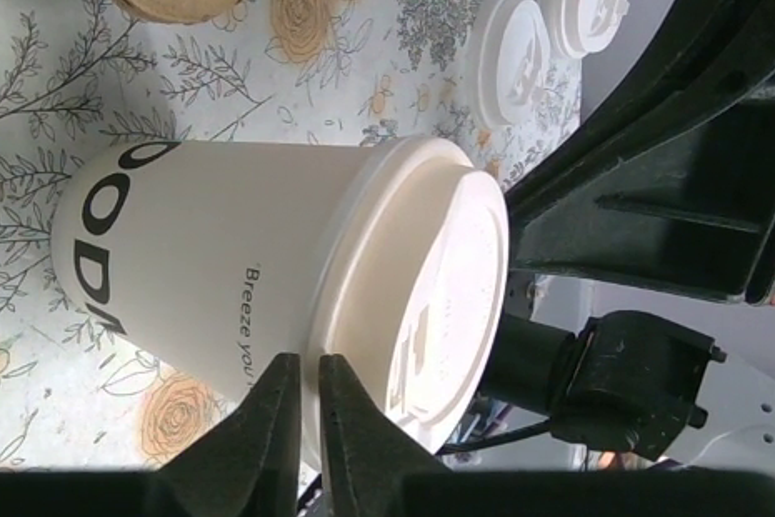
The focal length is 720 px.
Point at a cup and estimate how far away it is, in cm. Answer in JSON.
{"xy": [247, 252], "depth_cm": 16.6}
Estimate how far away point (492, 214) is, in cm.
18.4
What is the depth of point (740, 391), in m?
0.427
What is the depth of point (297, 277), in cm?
15.5
